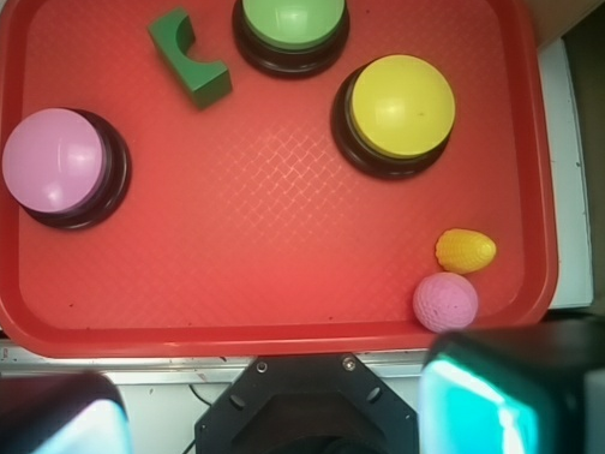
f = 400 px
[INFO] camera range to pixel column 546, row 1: 0.297 m
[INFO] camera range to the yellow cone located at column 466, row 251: 0.265 m
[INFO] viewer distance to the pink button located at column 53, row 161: 0.244 m
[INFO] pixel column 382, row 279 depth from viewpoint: 0.288 m
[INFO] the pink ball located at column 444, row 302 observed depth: 0.253 m
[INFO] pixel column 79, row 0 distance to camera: 0.295 m
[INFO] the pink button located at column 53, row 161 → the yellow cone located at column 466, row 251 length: 0.276 m
